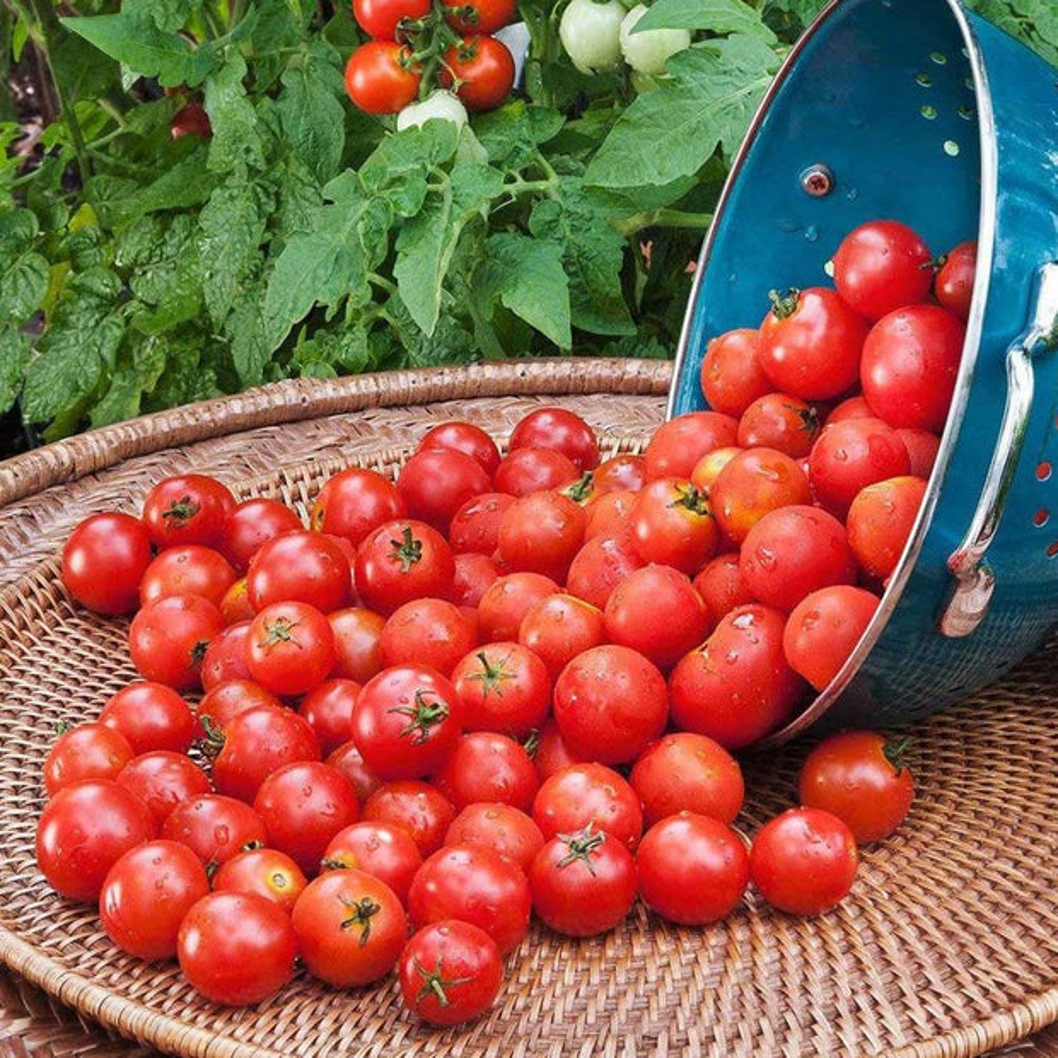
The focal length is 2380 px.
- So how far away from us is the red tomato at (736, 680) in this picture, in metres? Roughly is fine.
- Around 0.61 metres.
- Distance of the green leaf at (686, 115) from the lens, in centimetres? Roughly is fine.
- The depth is 76 centimetres.
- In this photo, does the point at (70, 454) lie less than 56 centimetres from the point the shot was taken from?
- No.
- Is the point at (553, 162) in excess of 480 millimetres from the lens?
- Yes.
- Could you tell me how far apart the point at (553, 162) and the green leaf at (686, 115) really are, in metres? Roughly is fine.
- That's roughly 0.10 metres.
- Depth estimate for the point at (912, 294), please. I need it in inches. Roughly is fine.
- I'd say 25 inches.
